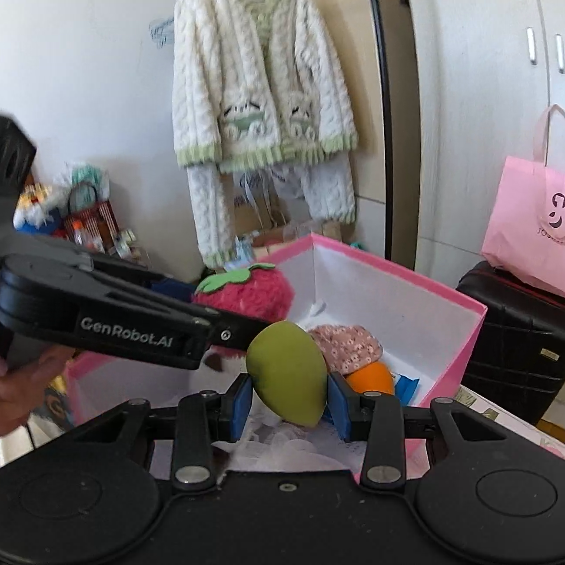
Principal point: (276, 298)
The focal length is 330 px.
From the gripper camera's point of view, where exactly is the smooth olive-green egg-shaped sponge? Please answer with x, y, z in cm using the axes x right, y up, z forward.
(0.0, -2.3, 13.4)
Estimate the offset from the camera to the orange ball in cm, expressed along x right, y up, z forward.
(6.9, -5.5, 25.0)
